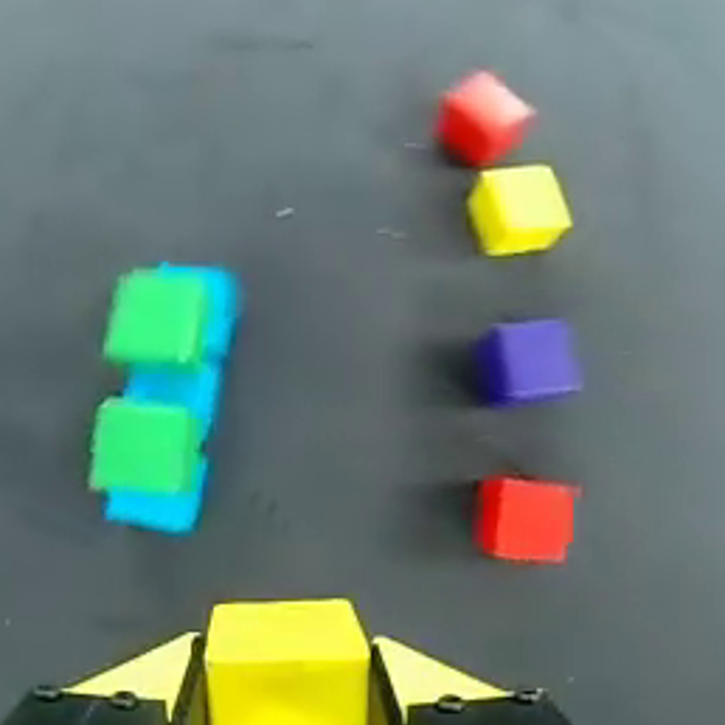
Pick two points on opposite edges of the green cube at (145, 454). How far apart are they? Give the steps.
True size: about 2.9 cm
Edge pixels: (144, 489), (147, 402)
Size in the image = sqrt((147 - 144)^2 + (489 - 402)^2) = 87 px
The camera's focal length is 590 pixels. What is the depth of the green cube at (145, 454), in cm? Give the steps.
Depth = focal length * true size / size in the image = 590 * 2.9 / 87 = 19.7 cm
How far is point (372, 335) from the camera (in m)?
0.254
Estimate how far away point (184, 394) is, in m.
0.225
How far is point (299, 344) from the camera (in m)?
0.255
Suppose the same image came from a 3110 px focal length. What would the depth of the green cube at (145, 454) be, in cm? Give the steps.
Depth = focal length * true size / size in the image = 3110 * 2.9 / 87 = 103.7 cm
